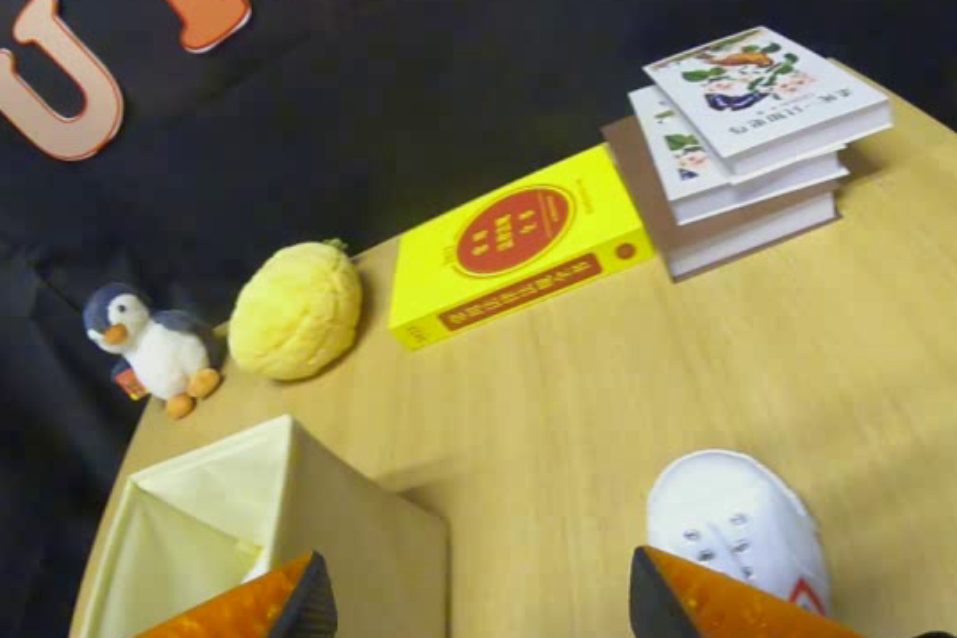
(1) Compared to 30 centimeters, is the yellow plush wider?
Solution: no
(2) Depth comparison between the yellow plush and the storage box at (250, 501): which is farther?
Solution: the yellow plush
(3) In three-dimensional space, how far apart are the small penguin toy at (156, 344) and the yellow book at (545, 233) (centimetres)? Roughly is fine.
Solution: roughly 56 centimeters
